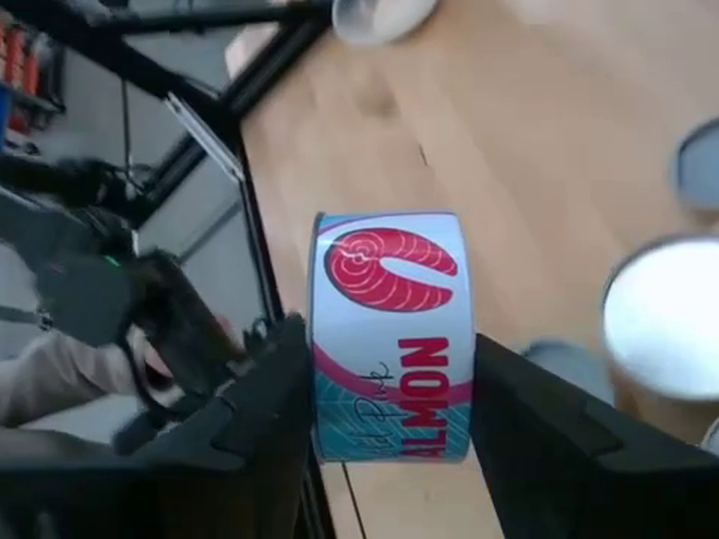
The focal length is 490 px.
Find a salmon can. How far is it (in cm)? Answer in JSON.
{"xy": [391, 338], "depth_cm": 9.3}
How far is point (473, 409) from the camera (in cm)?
9.3
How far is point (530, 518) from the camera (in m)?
0.07
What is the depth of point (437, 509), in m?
0.34
